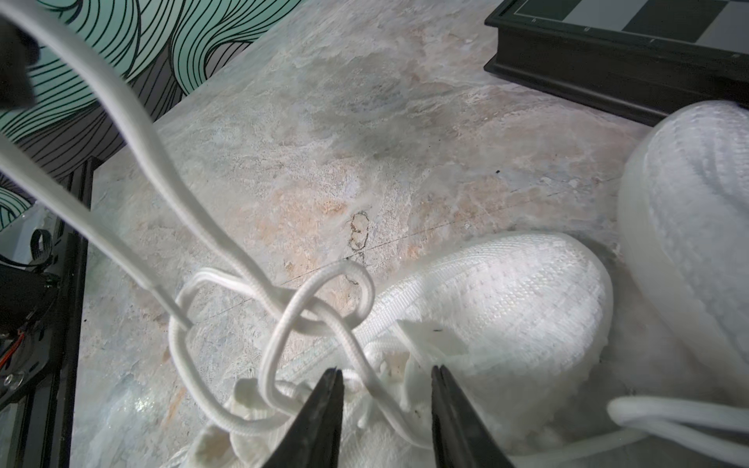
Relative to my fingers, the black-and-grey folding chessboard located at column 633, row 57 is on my right.
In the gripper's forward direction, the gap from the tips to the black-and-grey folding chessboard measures 11.7 cm.
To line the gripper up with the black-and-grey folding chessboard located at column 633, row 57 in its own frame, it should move 14.5 cm right and 10.4 cm up.
